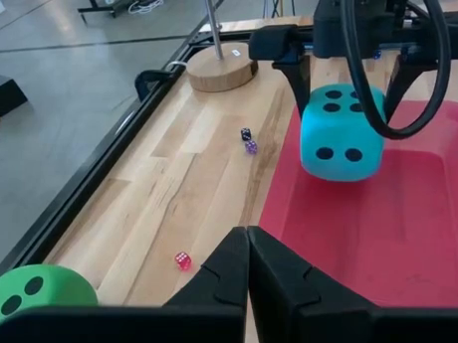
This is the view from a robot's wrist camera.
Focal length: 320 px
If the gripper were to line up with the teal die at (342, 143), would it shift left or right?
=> right
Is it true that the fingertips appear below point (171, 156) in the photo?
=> yes
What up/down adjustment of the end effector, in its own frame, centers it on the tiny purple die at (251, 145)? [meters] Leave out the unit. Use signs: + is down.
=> 0.053
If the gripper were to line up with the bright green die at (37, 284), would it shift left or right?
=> left
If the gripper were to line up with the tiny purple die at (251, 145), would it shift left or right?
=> right
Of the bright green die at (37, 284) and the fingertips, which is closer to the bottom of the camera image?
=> the bright green die at (37, 284)
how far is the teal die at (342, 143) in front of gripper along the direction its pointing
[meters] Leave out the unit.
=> 0.211
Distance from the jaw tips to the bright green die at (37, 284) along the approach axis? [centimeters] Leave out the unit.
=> 13.4
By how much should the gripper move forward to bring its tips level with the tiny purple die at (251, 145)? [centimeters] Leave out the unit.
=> 35.1
